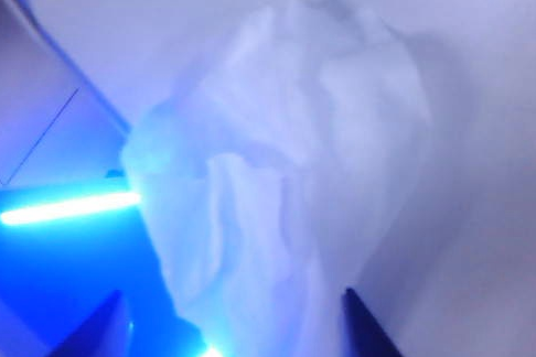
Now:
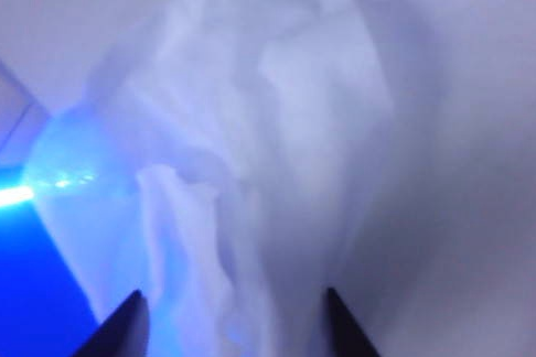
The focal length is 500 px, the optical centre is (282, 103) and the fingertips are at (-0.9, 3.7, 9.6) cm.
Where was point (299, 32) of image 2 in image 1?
[346, 55]
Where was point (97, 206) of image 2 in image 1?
[173, 184]
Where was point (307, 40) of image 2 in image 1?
[352, 61]
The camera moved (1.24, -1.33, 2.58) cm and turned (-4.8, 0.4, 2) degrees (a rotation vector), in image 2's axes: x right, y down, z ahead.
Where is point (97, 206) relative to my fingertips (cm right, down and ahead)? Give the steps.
In image 1: (173, 184)
Lens distortion: small
With the camera's turn undone = (173, 184) rotated by (4.8, -0.4, -2) degrees = (173, 145)
Parallax in x = 173 − 97 = 76 px
Pixels from centre = 173 − 282 = -109 px
Depth = (focal length × move right − pixels from centre × move ahead) ÷ parallax = (500 × 1.24 − (-109) × 2.58) ÷ 76 = (620 − (-281.22)) ÷ 76 = 901.22 ÷ 76 = 11.9 cm
Right of the camera = (x − centre x) × depth ÷ focal length = (97 − 282) × 11.9 ÷ 500 = -4.4 cm
Down from the camera = (y − centre y) × depth ÷ focal length = (206 − 103) × 11.9 ÷ 500 = 2.5 cm
Offset = (right, down, depth) − fingertips = (-4.4, 2.5, 11.9) − (-0.9, 3.7, 9.6) = (-3.5, -1.2, 2.3) cm
Between the fingers? no
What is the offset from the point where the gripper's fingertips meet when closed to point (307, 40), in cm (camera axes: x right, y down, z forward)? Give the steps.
In image 1: (352, 61)
Lens distortion: small
With the camera's turn undone = (352, 61) rotated by (4.8, -0.4, -2) degrees = (347, 16)
Parallax in x = 347 − 307 = 40 px
Pixels from centre = 347 − 282 = 65 px
Depth = (focal length × move right − pixels from centre × move ahead) ÷ parallax = (500 × 1.24 − 65 × 2.58) ÷ 40 = (620 − 167.7) ÷ 40 = 452.3 ÷ 40 = 11.3 cm
Right of the camera = (x − centre x) × depth ÷ focal length = (307 − 282) × 11.3 ÷ 500 = 0.6 cm
Down from the camera = (y − centre y) × depth ÷ focal length = (40 − 103) × 11.3 ÷ 500 = -1.4 cm
Offset = (right, down, depth) − fingertips = (0.6, -1.4, 11.3) − (-0.9, 3.7, 9.6) = (1.5, -5.1, 1.7) cm
Between the fingers? no
